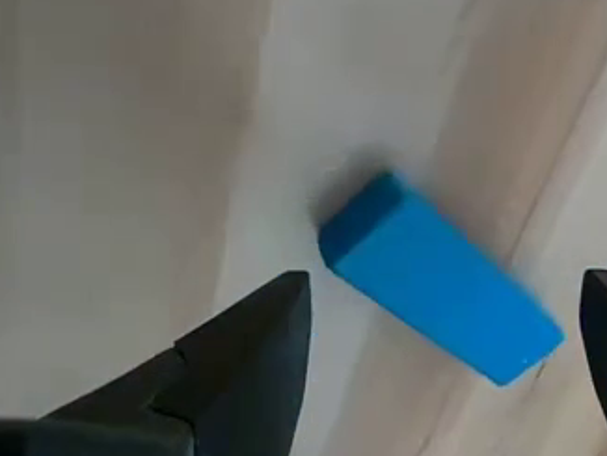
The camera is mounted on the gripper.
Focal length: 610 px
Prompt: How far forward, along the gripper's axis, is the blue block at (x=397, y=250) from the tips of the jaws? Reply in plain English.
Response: To be level with the blue block, the gripper must still advance 0.033 metres.

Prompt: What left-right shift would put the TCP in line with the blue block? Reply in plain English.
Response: The side-to-side move that centers the gripper on the blue block is 0.008 metres left.

